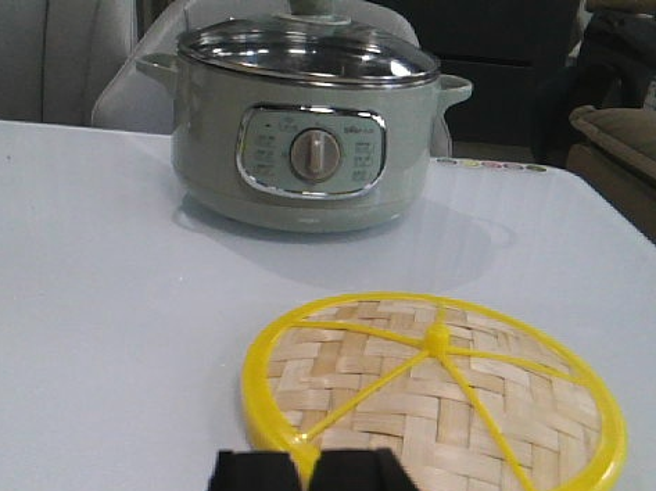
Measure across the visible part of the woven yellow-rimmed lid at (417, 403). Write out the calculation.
Real span ≈ 21.3 cm
Opposite edges: (256, 339), (614, 482)
Span in the image = √((614 − 256)² + (482 − 339)²) = 386 px
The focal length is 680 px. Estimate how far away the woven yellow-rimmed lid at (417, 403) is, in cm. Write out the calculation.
Depth = focal length × real span ÷ span in the image = 680 × 21.3 ÷ 386 = 37.5 cm
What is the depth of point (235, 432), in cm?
38.0
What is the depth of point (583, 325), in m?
0.52
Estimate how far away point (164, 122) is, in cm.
91.5
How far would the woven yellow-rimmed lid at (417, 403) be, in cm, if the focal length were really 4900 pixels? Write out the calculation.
Depth = focal length × real span ÷ span in the image = 4900 × 21.3 ÷ 386 = 270.4 cm
